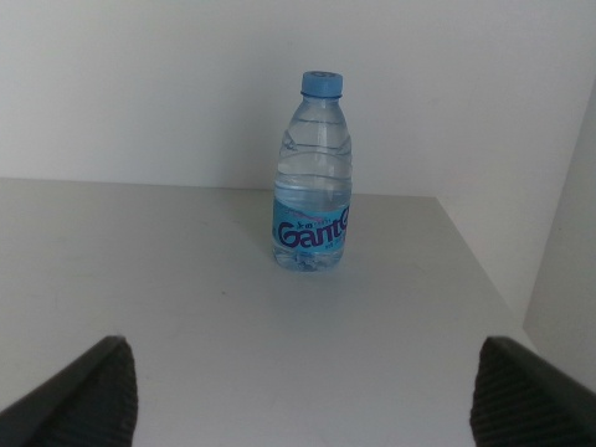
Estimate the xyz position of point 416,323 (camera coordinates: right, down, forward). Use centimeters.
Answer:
(9.5, 8.0, 45.6)

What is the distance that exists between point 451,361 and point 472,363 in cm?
1.6

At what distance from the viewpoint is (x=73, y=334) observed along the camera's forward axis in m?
0.399

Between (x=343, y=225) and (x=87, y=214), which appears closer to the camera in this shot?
(x=343, y=225)

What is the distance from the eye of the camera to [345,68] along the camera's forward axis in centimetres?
61.0

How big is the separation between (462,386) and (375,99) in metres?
0.344

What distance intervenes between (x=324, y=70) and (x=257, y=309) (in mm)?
290

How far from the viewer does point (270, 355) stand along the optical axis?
401 millimetres

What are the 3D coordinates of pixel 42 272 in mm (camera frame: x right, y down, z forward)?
(-213, 41, 464)

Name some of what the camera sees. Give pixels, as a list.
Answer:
- water bottle (316, 174)

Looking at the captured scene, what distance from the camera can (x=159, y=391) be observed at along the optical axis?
1.175 feet

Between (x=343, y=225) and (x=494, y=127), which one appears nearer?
(x=343, y=225)

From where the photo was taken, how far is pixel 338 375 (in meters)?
0.391

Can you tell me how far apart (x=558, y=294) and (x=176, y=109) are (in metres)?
0.509

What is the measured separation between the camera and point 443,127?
0.651 meters

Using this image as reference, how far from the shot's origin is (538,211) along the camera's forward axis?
0.716m

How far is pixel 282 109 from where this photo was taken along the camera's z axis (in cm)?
62.4
